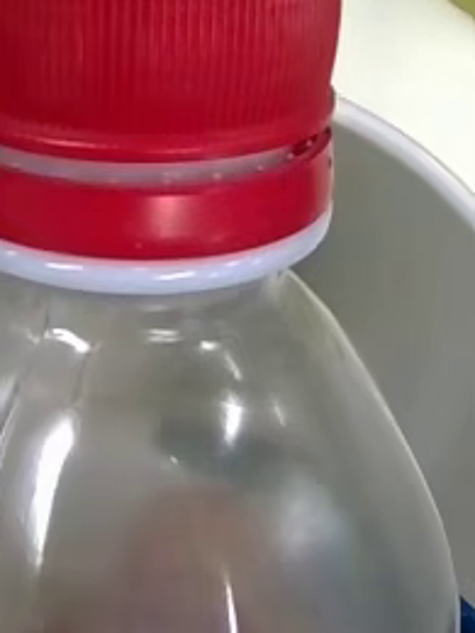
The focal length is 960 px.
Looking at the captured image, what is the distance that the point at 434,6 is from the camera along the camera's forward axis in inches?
18.59

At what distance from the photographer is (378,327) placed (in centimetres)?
34.2

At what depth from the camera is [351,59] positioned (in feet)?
1.53

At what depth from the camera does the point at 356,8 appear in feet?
1.53

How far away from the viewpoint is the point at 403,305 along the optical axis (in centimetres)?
31.4

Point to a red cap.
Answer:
(140, 66)

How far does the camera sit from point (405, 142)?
0.24 meters

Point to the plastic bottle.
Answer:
(125, 495)
